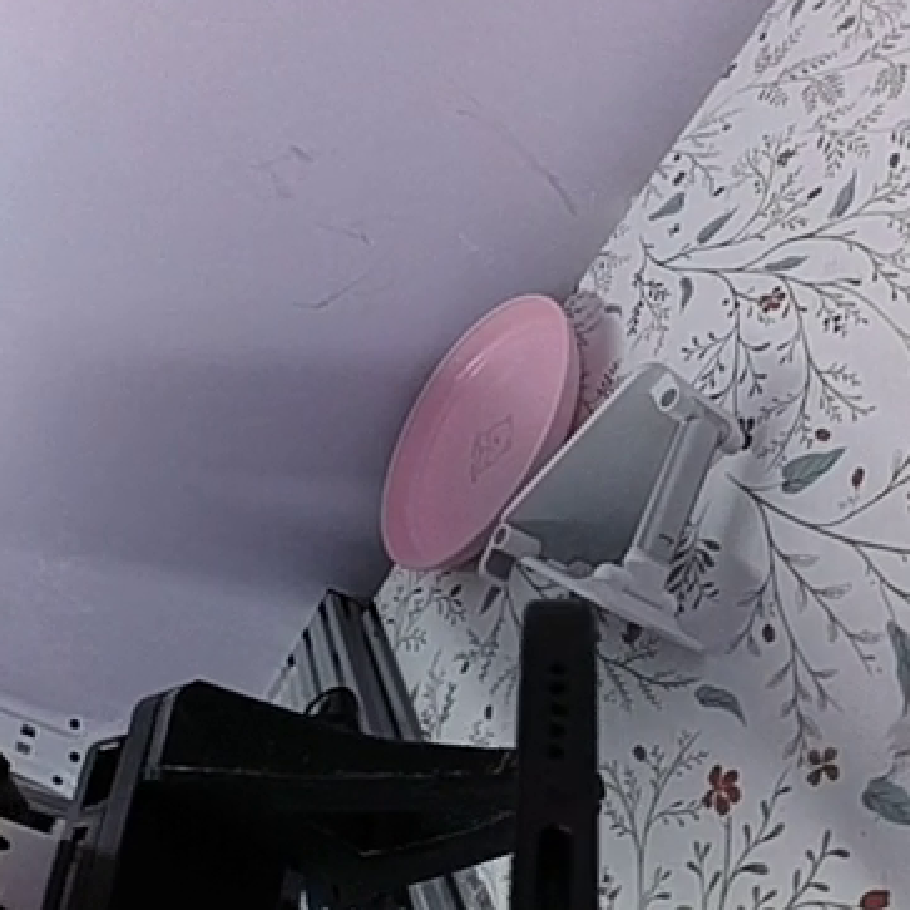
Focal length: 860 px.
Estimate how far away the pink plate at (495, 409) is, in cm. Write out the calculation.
Actual span ≈ 19.7 cm
Edge pixels: (389, 549), (566, 318)
Apparent span = √((566 − 389)² + (549 − 318)²) = 291 px
Depth = focal length × actual span ÷ apparent span = 860 × 19.7 ÷ 291 = 58.2 cm
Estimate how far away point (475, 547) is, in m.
0.510
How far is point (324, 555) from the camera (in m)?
0.696
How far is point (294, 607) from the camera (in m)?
0.711
